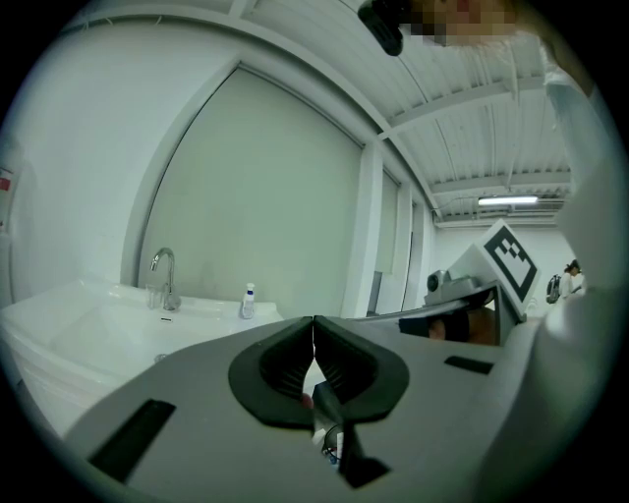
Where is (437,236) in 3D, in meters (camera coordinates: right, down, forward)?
(3.041, -0.336, 2.978)

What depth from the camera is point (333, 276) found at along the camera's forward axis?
1214mm

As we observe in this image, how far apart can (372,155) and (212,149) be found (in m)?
1.441

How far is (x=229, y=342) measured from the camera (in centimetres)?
6.9

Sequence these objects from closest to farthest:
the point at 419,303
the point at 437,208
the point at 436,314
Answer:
the point at 436,314
the point at 419,303
the point at 437,208

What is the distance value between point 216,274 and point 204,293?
0.390ft

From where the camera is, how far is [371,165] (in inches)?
52.69

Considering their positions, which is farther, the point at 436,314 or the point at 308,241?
the point at 308,241

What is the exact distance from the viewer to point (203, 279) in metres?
0.660

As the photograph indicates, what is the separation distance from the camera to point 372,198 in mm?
1299

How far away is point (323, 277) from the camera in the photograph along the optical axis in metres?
1.147

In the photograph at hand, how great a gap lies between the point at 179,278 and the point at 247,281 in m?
0.361

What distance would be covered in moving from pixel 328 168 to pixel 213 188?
2.922 feet

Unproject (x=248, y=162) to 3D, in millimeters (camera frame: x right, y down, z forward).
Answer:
(-386, -524, 770)

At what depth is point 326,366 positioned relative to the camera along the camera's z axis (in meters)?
0.089

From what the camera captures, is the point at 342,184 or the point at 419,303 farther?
the point at 419,303

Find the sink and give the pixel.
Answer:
(108,314)

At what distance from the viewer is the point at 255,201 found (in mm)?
813
